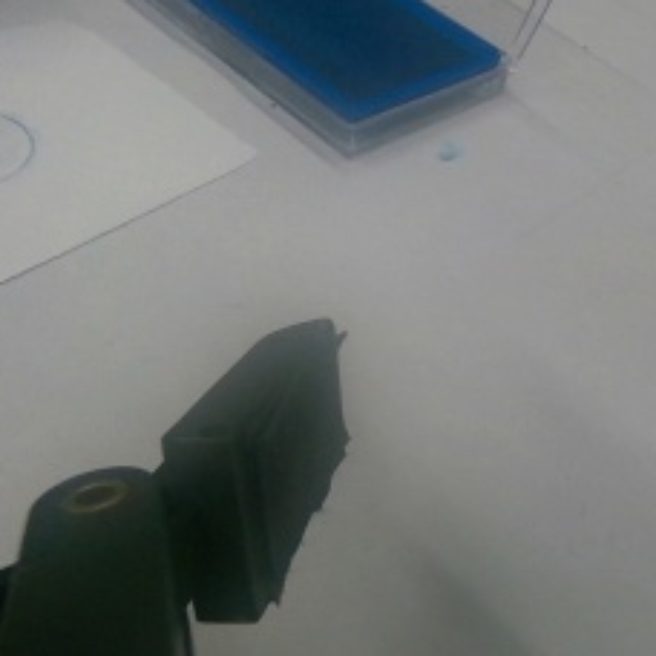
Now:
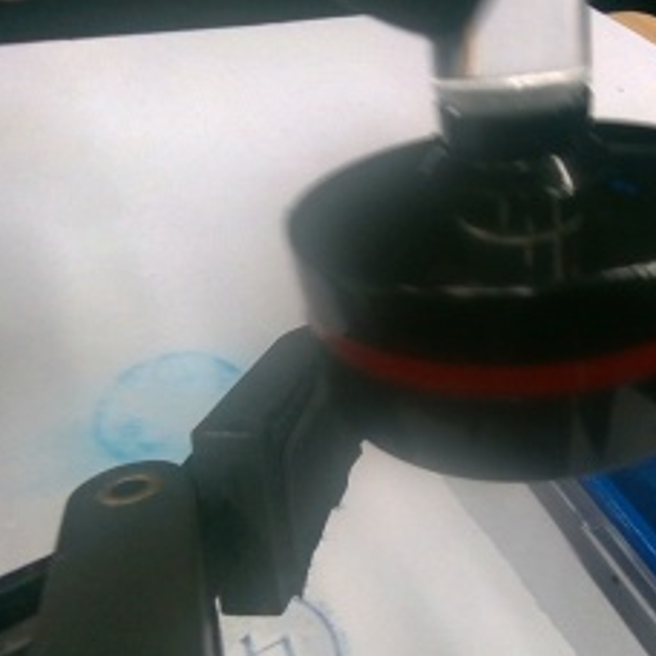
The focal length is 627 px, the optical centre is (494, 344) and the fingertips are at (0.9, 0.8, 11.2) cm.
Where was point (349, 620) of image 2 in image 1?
[40, 121]
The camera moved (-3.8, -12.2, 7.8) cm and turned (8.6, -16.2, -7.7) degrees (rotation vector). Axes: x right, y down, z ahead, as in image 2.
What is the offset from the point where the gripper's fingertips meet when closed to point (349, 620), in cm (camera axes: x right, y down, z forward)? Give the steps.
Same point in image 1: (40, 121)
Lens distortion: small
With the camera's turn undone = (40, 121) rotated by (-8.6, 16.2, 7.7) degrees = (302, 207)
Disparity in y = 207 − 620 = -413 px
Pixels from centre = 207 − 344 = -137 px
Depth = (focal length × move down − pixels from centre × move ahead) ÷ disparity = (627 × (-12.2) − (-137) × 7.8) ÷ (-413) = (-7649.4 − (-1068.6)) ÷ (-413) = -6580.8 ÷ (-413) = 15.9 cm
Right of the camera = (x − centre x) × depth ÷ focal length = (349 − 494) × 15.9 ÷ 627 = -3.7 cm
Down from the camera = (y − centre y) × depth ÷ focal length = (620 − 344) × 15.9 ÷ 627 = 7.0 cm
Offset = (right, down, depth) − fingertips = (-3.7, 7.0, 15.9) − (0.9, 0.8, 11.2) = (-4.6, 6.2, 4.7) cm
Would closing now pinch that exact spot? no
